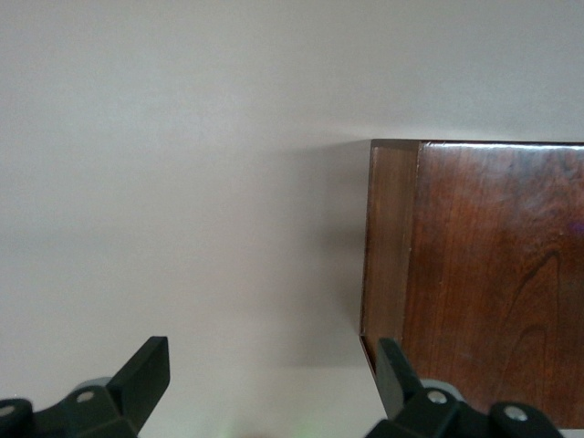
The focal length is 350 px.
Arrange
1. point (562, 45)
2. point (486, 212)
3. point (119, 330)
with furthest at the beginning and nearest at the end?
point (119, 330) > point (562, 45) > point (486, 212)

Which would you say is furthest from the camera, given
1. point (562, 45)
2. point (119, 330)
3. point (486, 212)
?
point (119, 330)

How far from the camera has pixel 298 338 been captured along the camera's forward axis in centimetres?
64.0

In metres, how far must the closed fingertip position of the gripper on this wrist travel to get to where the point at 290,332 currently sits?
0.492

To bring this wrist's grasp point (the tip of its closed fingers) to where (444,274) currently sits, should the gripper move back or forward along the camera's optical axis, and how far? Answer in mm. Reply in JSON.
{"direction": "forward", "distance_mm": 221}

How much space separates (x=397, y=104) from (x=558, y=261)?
0.311m

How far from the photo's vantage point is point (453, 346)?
0.406m

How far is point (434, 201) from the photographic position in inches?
14.45

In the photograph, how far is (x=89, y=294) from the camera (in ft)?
2.020

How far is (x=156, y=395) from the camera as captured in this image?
13.6cm

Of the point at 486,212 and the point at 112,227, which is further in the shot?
the point at 112,227

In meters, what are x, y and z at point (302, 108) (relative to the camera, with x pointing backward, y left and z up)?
(-0.552, -0.012, 0.179)

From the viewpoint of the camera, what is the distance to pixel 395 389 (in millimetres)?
122

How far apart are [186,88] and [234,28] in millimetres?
114

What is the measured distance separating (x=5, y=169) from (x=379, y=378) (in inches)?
26.47

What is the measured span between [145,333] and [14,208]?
0.302 m

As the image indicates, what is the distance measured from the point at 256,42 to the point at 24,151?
40.8 cm

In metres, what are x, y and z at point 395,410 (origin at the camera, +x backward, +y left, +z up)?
(-0.123, -0.035, -0.066)

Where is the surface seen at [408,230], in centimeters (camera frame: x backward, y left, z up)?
(-38.2, -12.3, -0.8)

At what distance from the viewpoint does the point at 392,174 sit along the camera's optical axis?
1.460 feet

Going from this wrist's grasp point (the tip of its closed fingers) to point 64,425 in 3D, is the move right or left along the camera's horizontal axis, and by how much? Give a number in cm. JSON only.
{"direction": "left", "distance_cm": 5.4}

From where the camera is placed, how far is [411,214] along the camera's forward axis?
373 mm

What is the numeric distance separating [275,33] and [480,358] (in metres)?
0.520

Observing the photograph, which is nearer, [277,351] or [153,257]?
[153,257]

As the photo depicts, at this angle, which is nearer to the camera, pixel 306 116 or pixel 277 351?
pixel 306 116

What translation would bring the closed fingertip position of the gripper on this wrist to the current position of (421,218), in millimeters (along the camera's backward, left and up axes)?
(-207, -143, 67)

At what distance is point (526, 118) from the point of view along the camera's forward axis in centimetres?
56.0
